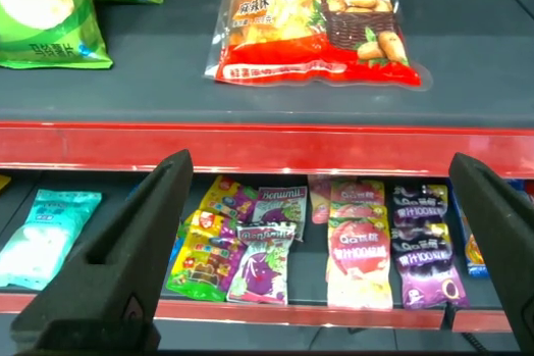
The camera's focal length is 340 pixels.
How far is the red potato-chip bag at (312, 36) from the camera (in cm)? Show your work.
Physical size ~ 16.4 cm
Opposite edges: (215, 35), (402, 38)
Size in pixels = sqrt((402 - 215)**2 + (38 - 35)**2) = 187 px
Distance = focal length * physical size / size in pixels = 340 * 16.4 / 187 = 29.8 cm
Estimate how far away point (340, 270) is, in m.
0.603
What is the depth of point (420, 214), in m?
0.677
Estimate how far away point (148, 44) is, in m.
0.347
